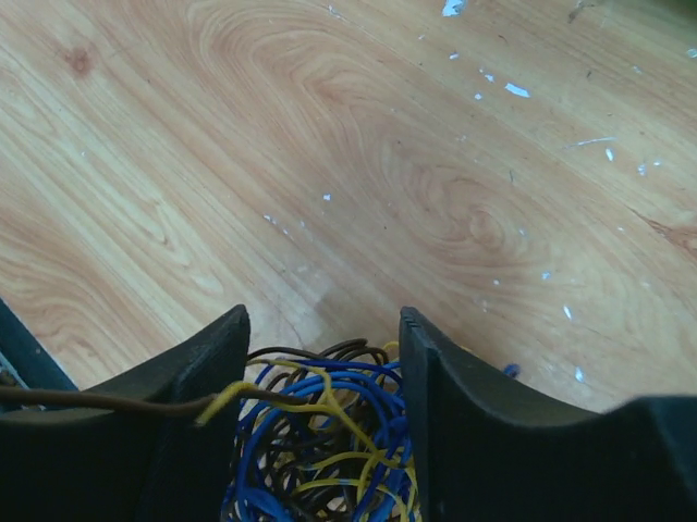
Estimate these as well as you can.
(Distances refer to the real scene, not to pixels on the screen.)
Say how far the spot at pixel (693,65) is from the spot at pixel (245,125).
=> 16.1 cm
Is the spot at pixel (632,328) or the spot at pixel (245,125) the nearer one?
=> the spot at pixel (632,328)
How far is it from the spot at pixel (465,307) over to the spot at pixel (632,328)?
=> 5.3 cm
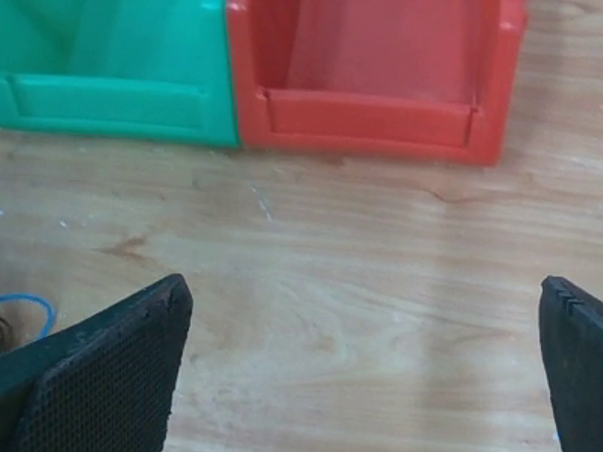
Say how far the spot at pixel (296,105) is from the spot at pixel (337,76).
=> 5.7 cm
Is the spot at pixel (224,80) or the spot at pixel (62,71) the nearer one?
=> the spot at pixel (224,80)
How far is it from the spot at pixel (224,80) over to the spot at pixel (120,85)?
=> 5.2 cm
